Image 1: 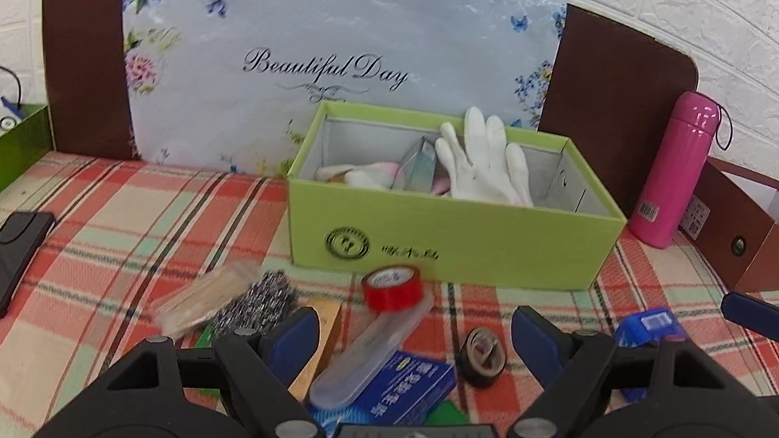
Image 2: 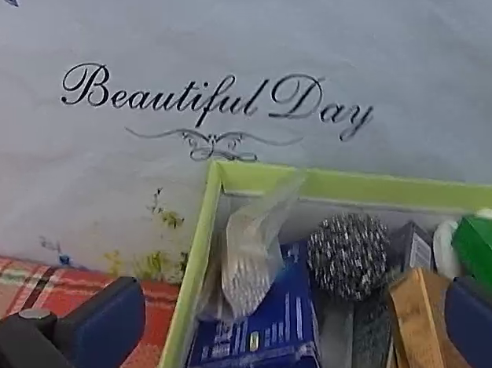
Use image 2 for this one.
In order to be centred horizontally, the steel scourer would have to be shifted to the left.
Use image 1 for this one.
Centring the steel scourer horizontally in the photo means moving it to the right.
